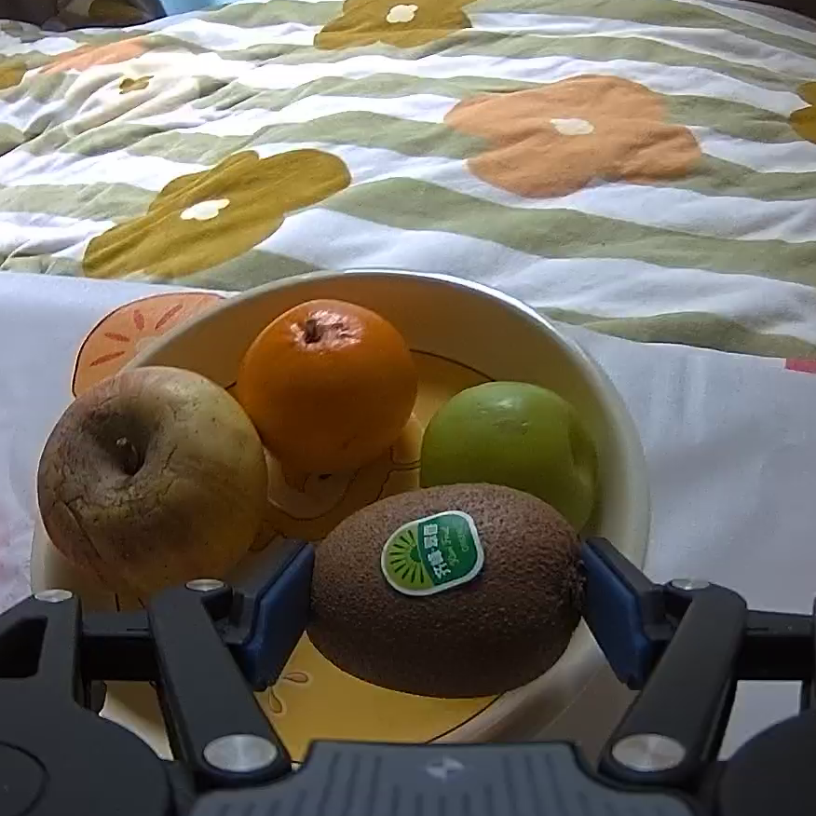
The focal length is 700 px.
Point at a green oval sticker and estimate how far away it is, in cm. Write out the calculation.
Position in the image: (434, 552)
Opposite edges: (381, 570), (479, 539)
Span in the image = sqrt((479 - 381)^2 + (570 - 539)^2) = 103 px
Real span: about 1.9 cm
Distance = focal length * real span / span in the image = 700 * 1.9 / 103 = 12.9 cm
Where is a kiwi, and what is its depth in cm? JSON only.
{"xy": [481, 636], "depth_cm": 11.7}
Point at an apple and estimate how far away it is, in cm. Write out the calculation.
Position in the image: (512, 434)
Opposite edges: (429, 422), (597, 468)
Span in the image = sqrt((597 - 429)^2 + (468 - 422)^2) = 174 px
Real span: about 5.0 cm
Distance = focal length * real span / span in the image = 700 * 5.0 / 174 = 20.1 cm
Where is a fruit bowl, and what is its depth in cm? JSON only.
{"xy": [470, 333], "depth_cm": 25.9}
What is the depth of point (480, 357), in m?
0.259
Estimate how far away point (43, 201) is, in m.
0.812
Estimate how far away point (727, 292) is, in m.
0.535
